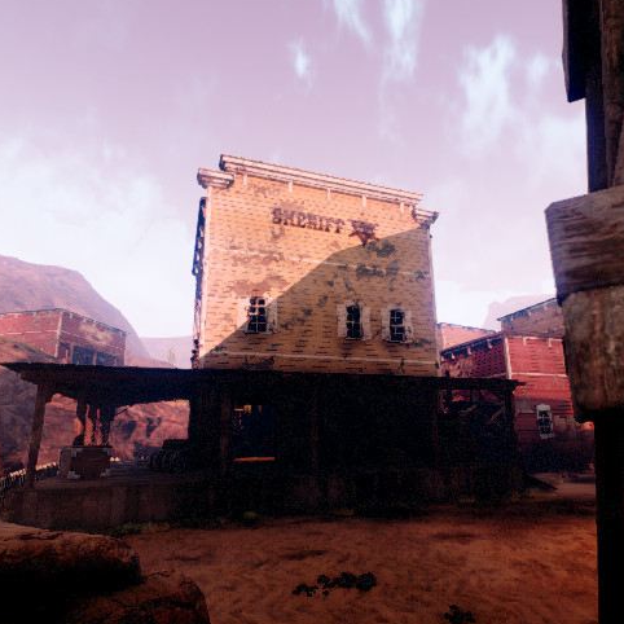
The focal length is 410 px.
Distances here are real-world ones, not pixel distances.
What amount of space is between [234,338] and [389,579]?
1090 cm

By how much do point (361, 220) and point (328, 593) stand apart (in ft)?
51.3

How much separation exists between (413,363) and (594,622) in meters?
13.4

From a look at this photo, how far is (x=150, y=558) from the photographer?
696 centimetres

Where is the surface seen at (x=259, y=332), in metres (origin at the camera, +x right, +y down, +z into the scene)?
(-1.95, 0.79, 15.69)

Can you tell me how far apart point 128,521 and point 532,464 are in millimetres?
19267

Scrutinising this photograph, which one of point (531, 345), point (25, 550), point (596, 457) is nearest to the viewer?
point (596, 457)

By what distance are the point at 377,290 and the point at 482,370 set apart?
975cm

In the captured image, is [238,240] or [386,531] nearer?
[386,531]

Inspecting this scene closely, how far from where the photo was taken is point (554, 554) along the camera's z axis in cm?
654

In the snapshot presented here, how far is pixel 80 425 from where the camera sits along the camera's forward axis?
44.4 ft

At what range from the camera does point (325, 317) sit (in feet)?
55.0

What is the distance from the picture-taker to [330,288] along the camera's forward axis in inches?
677

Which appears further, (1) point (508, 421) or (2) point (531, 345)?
(2) point (531, 345)

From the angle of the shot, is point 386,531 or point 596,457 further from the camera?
point 386,531

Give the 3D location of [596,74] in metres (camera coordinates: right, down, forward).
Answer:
(1.21, -1.00, 1.79)

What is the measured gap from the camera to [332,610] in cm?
466

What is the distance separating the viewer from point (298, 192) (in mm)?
17999

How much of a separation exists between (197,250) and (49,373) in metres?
12.2

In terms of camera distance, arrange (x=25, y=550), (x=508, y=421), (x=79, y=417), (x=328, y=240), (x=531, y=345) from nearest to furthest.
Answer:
1. (x=25, y=550)
2. (x=79, y=417)
3. (x=328, y=240)
4. (x=508, y=421)
5. (x=531, y=345)

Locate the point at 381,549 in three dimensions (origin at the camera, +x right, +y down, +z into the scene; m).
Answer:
(1.26, 4.28, 7.12)

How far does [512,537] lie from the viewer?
766 centimetres

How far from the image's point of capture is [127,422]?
27.5m
